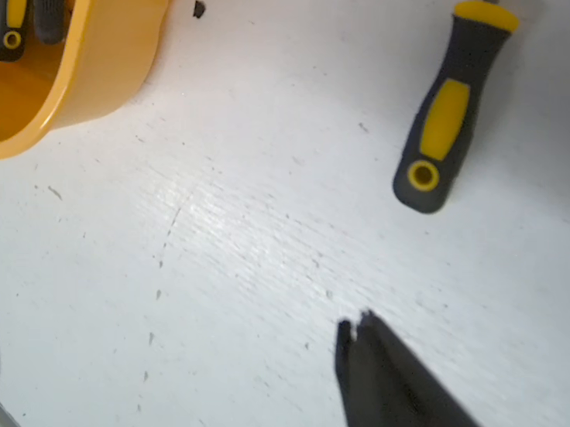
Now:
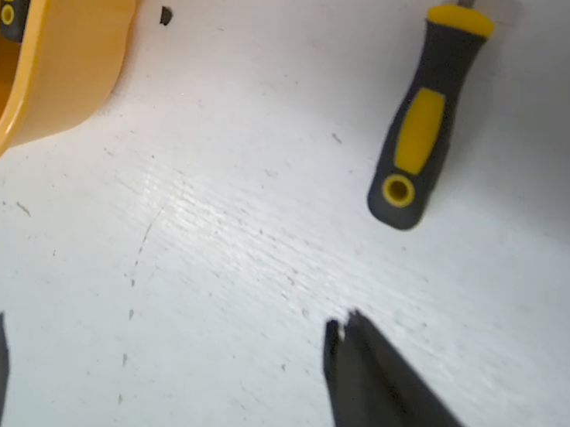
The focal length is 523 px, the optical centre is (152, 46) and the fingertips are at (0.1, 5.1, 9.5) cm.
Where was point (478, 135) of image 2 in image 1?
[501, 124]
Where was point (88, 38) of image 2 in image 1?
[124, 29]
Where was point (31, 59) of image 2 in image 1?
[75, 48]
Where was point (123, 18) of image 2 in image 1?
[157, 10]
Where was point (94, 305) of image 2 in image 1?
[122, 285]
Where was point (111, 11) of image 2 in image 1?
[147, 4]
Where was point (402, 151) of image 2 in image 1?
[427, 139]
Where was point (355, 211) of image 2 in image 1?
[380, 196]
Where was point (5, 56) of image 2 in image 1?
[41, 53]
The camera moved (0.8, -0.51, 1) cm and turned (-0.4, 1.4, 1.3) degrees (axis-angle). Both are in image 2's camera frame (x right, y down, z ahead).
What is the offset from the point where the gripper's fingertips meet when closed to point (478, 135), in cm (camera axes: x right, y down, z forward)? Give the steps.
Same point in image 1: (501, 124)
Lens distortion: small
Without the rotation = (501, 124) rotated by (0.4, -1.4, -1.3) degrees = (484, 111)
Disparity in y = 111 - 135 = -24 px
Pixels from centre = 111 - 46 = 65 px
Depth = (focal length * move down - pixels from centre * move ahead) / disparity = (523 * (-0.51) - 65 * 1) / (-24) = (-266.73 - 65) / (-24) = -331.73 / (-24) = 13.8 cm
Right of the camera = (x - centre x) * depth / focal length = (478 - 152) * 13.8 / 523 = 8.6 cm
Down from the camera = (y - centre y) * depth / focal length = (135 - 46) * 13.8 / 523 = 2.3 cm
Offset = (right, down, depth) - fingertips = (8.6, 2.3, 13.8) - (0.1, 5.1, 9.5) = (8.5, -2.8, 4.3) cm
Between the fingers? no
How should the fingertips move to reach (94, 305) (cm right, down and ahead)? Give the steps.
Same point in image 1: (122, 285)
Lens distortion: small
Without the rotation = (122, 285) rotated by (0.4, -1.4, -1.3) degrees = (115, 282)
Disparity in y = 282 - 305 = -23 px
Pixels from centre = 282 - 46 = 236 px
Depth = (focal length * move down - pixels from centre * move ahead) / disparity = (523 * (-0.51) - 236 * 1) / (-23) = (-266.73 - 236) / (-23) = -502.73 / (-23) = 21.9 cm
Right of the camera ~ -2.5 cm
Down from the camera ~ 10.1 cm
Offset = (right, down, depth) - fingertips = (-2.5, 10.1, 21.9) - (0.1, 5.1, 9.5) = (-2.6, 5.0, 12.4) cm
Between the fingers? no
